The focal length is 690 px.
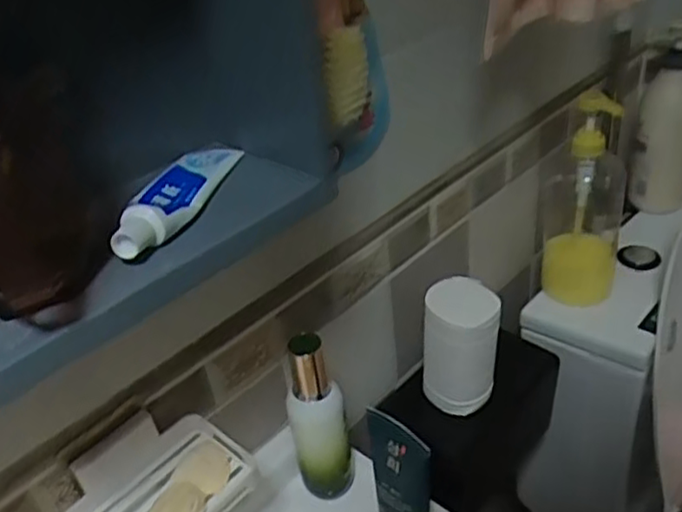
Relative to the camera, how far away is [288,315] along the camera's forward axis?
1.994 ft

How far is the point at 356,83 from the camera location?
51.2cm

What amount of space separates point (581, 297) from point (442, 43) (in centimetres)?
47.3

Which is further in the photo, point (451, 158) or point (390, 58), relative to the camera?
point (451, 158)

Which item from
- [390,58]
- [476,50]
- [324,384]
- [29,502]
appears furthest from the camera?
[390,58]

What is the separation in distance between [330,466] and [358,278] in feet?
0.598

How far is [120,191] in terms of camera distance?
0.424m

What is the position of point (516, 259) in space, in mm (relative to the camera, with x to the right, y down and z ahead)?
(244, 4, 953)

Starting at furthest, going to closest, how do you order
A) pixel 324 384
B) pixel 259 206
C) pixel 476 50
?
pixel 476 50 → pixel 324 384 → pixel 259 206

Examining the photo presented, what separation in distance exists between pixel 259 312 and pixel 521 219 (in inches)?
16.74

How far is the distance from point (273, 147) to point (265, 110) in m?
0.024

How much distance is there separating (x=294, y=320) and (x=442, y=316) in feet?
0.512

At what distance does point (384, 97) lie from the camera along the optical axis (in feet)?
2.005

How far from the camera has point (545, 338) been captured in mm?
853

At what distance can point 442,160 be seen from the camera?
3.629 ft

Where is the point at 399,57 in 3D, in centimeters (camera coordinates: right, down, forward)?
(7.3, -24.7, 85.5)

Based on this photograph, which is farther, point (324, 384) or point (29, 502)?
point (324, 384)

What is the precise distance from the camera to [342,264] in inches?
25.49

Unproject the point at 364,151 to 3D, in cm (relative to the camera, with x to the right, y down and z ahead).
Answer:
(2.0, -8.9, 58.6)

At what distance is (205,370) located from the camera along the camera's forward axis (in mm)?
564

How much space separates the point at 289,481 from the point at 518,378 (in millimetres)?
355

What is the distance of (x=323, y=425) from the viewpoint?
0.564 metres

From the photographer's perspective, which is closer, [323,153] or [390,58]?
[323,153]
